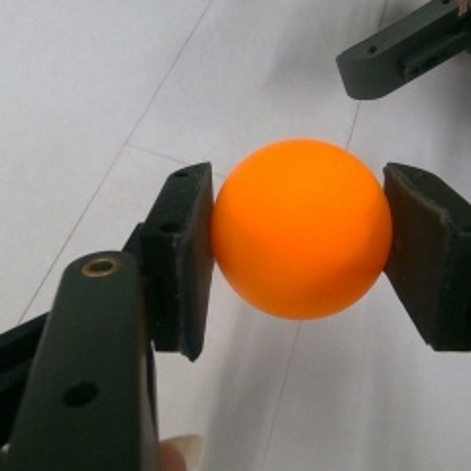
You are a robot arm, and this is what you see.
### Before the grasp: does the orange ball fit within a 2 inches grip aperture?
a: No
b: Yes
b

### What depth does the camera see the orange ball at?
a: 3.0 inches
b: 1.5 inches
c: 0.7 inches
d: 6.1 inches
a

